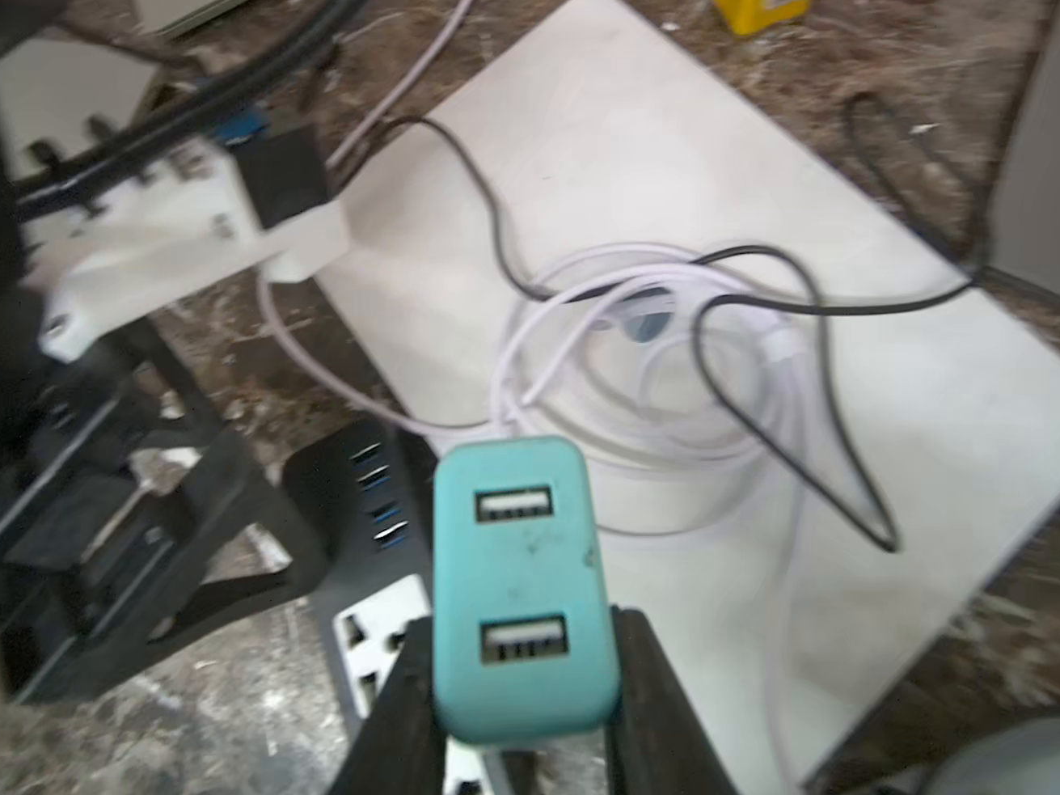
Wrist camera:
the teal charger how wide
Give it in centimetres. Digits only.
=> 2.3
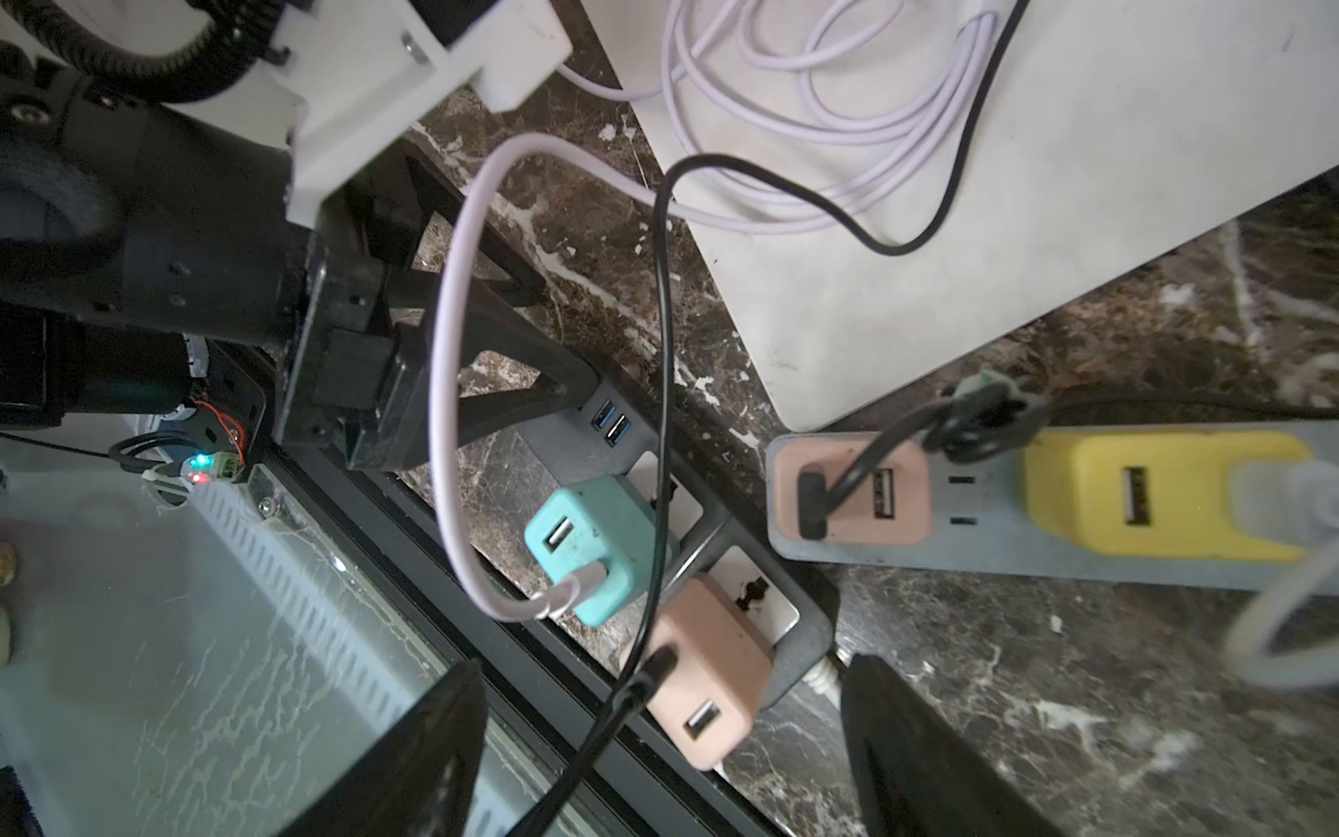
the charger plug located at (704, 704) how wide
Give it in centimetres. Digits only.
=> 4.5
